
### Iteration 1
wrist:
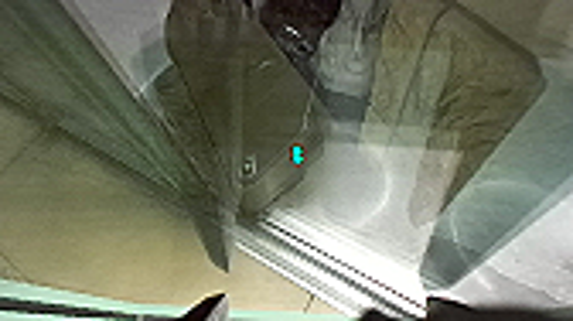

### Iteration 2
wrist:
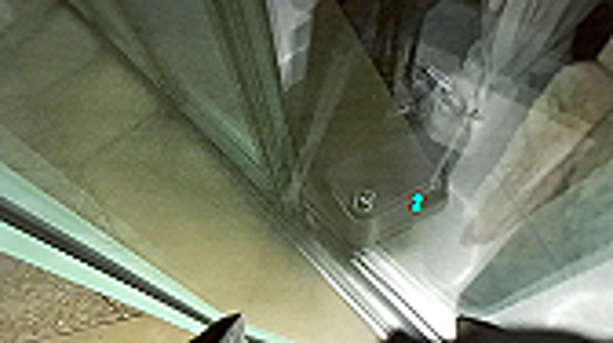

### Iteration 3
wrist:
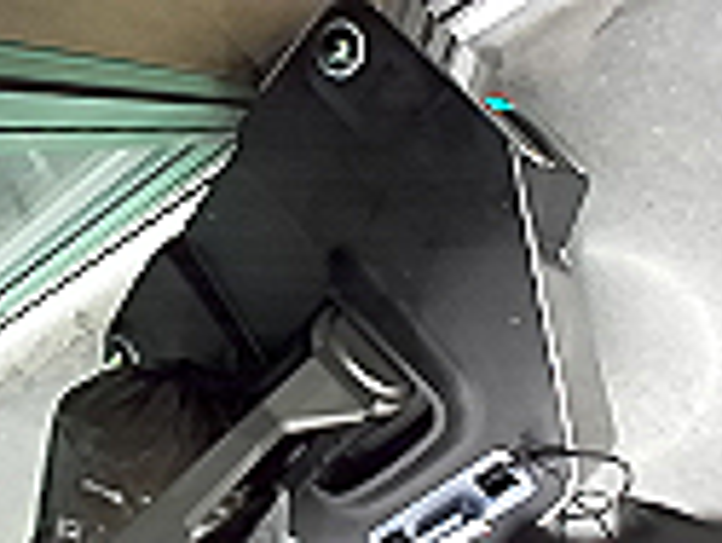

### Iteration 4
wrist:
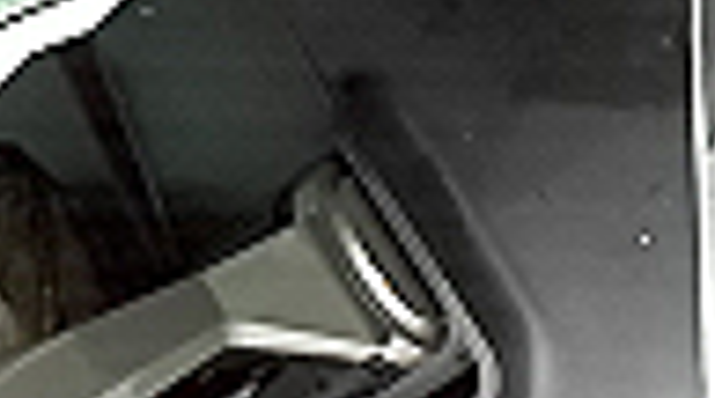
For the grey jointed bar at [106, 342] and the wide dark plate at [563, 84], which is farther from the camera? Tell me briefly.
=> The wide dark plate lies farther out.
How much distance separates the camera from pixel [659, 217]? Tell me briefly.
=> 366 mm from the camera.
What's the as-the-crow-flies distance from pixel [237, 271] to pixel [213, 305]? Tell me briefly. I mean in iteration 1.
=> They're about 1185 mm apart.
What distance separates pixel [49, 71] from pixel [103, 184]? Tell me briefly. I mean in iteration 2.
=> Roughly 89 mm in a straight line.
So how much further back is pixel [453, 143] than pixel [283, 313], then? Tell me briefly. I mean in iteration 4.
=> Pixel [453, 143] sits 104 mm further back.
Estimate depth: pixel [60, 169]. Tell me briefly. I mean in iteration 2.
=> 229 mm from the camera.
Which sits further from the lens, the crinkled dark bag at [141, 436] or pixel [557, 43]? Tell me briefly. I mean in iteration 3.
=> It would be pixel [557, 43].
